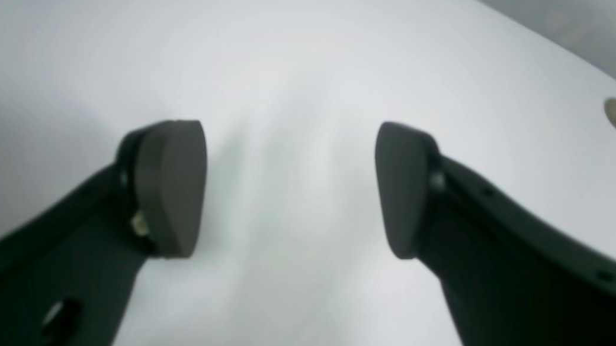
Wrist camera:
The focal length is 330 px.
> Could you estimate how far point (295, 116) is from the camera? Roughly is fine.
Approximately 0.29 metres.
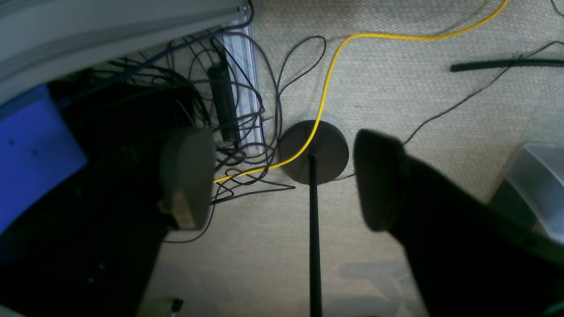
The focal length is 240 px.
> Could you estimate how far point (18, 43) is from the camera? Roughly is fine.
Approximately 0.11 metres.
